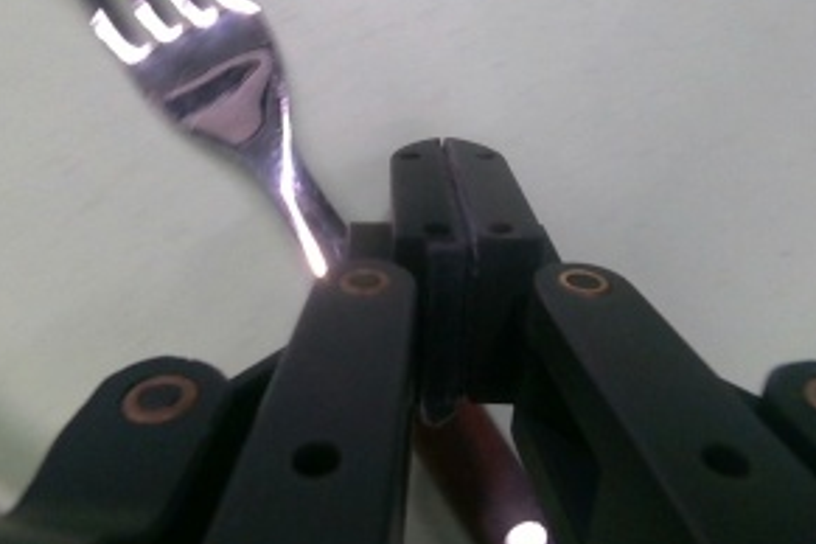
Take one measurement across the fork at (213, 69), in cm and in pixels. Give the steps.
Real span ≈ 2.3 cm
Edge pixels: (161, 111), (266, 28)
Span in the image = √((266 - 161)² + (111 - 28)²) = 134 px
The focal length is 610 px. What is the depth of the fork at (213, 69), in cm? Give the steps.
Distance from the camera = focal length × real span / span in the image = 610 × 2.3 / 134 = 10.5 cm
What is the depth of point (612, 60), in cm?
11.4
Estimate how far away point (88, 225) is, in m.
0.10
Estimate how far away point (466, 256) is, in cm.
8.0
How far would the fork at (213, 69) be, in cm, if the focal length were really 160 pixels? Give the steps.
Distance from the camera = focal length × real span / span in the image = 160 × 2.3 / 134 = 2.7 cm
